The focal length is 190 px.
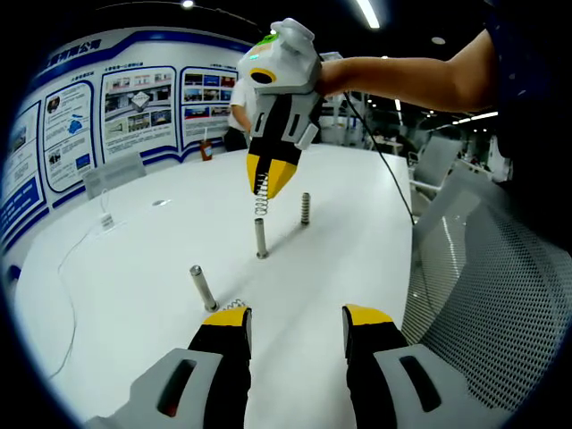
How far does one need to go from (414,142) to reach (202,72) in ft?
15.187

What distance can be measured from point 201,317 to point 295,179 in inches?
19.96

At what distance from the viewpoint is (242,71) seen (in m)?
0.141

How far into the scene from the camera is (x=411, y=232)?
0.320 metres

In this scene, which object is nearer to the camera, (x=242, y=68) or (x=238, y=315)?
(x=238, y=315)

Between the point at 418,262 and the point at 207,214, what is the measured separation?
429mm

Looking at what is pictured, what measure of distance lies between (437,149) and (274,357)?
1566 millimetres

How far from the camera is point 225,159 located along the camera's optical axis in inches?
38.55

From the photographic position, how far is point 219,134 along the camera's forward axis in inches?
93.92

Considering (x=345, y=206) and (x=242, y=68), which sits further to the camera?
(x=345, y=206)

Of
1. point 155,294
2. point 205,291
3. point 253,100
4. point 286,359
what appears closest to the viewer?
point 286,359

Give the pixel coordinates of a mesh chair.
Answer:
[483,296]

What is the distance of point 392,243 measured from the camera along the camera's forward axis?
29.1 centimetres

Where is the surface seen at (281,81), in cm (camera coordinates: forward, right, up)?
(15.3, -1.0, 13.8)

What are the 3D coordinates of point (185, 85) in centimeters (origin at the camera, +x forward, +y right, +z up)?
(159.9, -129.7, 163.4)

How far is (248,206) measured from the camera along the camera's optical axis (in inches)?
16.46

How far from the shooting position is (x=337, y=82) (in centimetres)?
18.5

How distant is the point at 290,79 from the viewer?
147 millimetres

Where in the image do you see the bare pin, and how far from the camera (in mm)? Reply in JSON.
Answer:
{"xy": [203, 288], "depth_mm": 159}
